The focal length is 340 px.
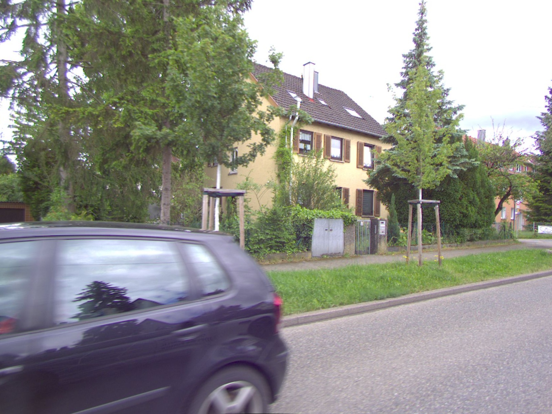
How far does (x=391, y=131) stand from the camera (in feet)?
31.7

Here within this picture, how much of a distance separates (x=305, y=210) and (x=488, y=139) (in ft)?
48.4

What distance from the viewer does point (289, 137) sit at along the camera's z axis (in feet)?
58.5

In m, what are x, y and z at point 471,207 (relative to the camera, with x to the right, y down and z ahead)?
(8.84, 0.02, 15.78)

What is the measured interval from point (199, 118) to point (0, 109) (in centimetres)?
899

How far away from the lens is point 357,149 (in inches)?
837

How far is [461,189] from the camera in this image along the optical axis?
15928mm

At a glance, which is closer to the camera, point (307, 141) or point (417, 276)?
point (417, 276)

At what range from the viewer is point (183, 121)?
647cm

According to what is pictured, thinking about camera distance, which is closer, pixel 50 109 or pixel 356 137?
pixel 50 109

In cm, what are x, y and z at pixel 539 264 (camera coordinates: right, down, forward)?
(757, 160, 1012)

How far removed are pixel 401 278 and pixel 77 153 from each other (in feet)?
31.3

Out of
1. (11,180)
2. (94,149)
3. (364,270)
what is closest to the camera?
(364,270)

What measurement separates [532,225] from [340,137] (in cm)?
1891

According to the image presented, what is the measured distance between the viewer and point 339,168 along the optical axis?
20334 mm

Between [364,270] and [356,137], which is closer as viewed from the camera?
[364,270]

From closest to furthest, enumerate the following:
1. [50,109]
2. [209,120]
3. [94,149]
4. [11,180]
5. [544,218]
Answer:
[209,120], [50,109], [94,149], [544,218], [11,180]

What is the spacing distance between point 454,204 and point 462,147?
2.63m

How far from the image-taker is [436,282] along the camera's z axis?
722cm

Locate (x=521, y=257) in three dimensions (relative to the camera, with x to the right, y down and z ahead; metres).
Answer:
(7.64, 1.51, 10.91)

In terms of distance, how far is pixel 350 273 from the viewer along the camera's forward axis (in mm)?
7187

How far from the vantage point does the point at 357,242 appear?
13.9 m

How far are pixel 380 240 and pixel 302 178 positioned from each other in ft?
11.7
